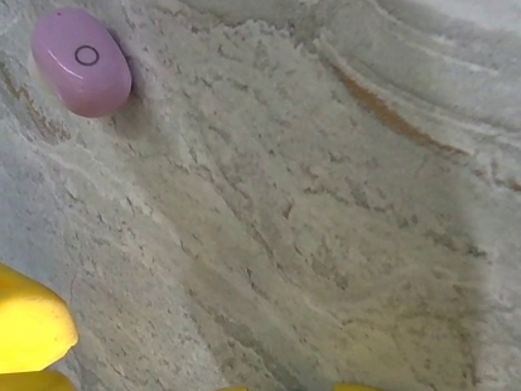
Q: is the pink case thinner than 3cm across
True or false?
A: true
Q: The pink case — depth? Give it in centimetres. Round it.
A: 9cm
